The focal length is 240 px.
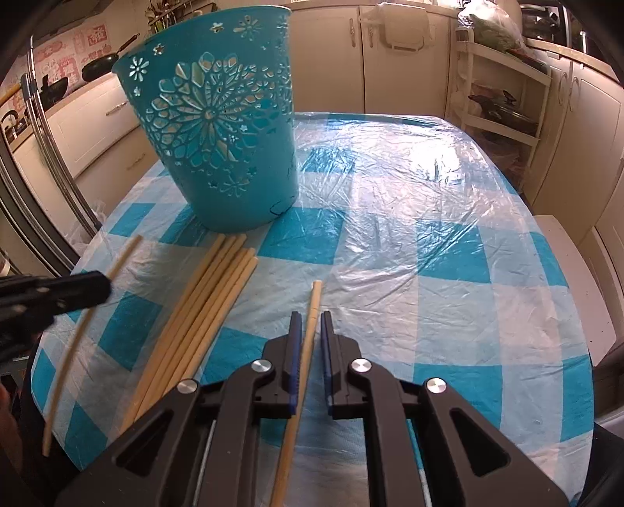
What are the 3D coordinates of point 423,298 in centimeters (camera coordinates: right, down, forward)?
(6.7, 2.2, 13.4)

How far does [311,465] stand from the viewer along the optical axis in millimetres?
83

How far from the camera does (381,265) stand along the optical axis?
0.153m

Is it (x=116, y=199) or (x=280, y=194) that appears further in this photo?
(x=116, y=199)

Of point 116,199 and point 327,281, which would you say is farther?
point 116,199

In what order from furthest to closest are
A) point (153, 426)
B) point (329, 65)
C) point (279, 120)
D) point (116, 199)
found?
point (116, 199) → point (329, 65) → point (279, 120) → point (153, 426)

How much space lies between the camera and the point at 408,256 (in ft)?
0.510

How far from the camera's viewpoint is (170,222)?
211mm

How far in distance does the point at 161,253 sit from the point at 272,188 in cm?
11.6

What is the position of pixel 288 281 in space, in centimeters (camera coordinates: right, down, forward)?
(-1.6, 1.2, 15.5)

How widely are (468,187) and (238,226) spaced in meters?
0.219

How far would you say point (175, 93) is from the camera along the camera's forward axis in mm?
90

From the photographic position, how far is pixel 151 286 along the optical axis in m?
0.162

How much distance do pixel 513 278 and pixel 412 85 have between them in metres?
1.030

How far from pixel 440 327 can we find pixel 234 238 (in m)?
0.158

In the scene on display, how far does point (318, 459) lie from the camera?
0.085 metres

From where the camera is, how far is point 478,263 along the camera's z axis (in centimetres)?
14.2
